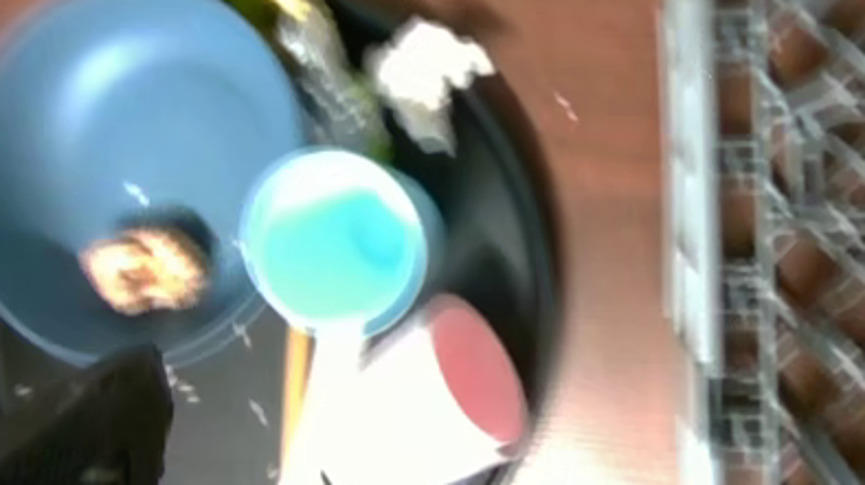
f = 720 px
To come in line with the gripper, the cup has to travel across the image to the right.
Moving the cup over to the large dark blue bowl at (128, 121) requires a horizontal shift in the frame to the left.
The vertical direction in the image that takes the gripper away from the cup is up.
The answer for where the large dark blue bowl at (128, 121) is vertically in the image relative to the cup is up.
